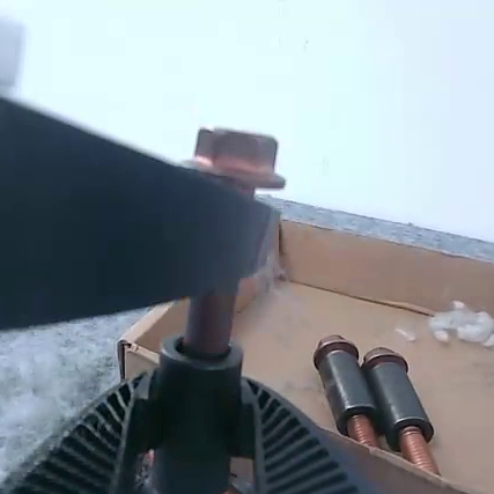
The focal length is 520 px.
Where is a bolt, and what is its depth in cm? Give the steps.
Pixel: (407, 427)
Edges: (380, 421), (421, 405)
Apparent size = √((421 - 380)² + (421 - 405)²) = 44 px
Real size ≈ 1.7 cm
Depth = focal length × real size / apparent size = 520 × 1.7 / 44 = 20.1 cm
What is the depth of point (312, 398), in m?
0.222
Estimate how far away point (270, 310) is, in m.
0.280
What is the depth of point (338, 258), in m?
0.286
